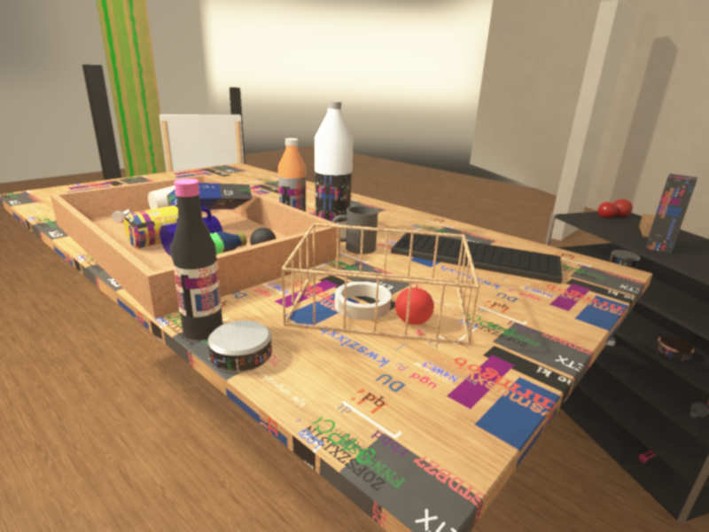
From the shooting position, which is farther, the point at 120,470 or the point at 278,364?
the point at 120,470

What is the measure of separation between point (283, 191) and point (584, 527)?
119.5cm

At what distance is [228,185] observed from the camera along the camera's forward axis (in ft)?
3.46

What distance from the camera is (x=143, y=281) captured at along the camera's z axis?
704 mm

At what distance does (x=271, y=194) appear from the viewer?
1.43 m

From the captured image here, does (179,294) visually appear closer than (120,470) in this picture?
Yes

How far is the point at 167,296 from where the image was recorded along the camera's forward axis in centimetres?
71.3

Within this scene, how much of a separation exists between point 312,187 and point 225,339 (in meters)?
1.01

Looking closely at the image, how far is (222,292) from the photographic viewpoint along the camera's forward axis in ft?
2.57

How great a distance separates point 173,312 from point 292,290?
0.20m

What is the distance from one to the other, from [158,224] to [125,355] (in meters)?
1.10

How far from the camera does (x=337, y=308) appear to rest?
753 millimetres

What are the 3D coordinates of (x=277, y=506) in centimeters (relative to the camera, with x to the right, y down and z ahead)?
(-21.0, 65.8, 121.3)

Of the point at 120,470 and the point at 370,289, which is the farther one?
the point at 120,470

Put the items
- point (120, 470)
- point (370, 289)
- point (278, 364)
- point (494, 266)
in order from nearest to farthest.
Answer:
point (278, 364) → point (370, 289) → point (494, 266) → point (120, 470)

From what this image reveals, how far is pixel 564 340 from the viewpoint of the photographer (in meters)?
0.70

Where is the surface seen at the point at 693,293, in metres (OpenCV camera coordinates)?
(1.003, 0.083, 1.313)

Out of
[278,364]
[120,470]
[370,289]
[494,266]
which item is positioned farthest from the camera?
[120,470]

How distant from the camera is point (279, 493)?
4.105ft

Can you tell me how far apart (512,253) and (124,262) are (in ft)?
2.58

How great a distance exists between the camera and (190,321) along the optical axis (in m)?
0.65

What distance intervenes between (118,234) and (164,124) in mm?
1550

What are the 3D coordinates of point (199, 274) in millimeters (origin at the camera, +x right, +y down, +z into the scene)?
(-216, 12, 619)
